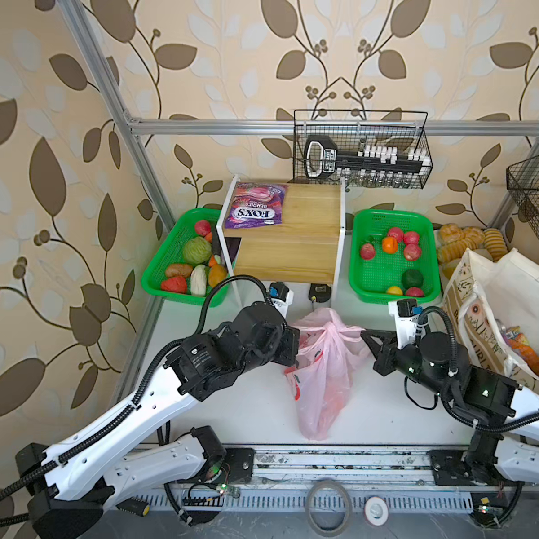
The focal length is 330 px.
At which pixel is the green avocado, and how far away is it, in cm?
(410, 278), 102.8 cm
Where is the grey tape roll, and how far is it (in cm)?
(329, 505), 70.9 cm
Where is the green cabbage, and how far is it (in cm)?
(196, 249), 105.8 cm
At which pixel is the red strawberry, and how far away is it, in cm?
(172, 284), 99.9 cm
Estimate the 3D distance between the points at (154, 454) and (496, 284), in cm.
84.1
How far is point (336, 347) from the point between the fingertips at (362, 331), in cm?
7.0
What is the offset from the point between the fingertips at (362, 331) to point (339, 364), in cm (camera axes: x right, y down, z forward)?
-5.0, 6.5, -1.7
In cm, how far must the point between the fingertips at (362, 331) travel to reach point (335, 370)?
10.1
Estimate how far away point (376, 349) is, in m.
0.678
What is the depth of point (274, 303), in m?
0.604
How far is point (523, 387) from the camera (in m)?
0.520
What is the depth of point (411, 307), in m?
0.610
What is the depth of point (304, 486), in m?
0.729
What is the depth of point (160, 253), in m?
1.051
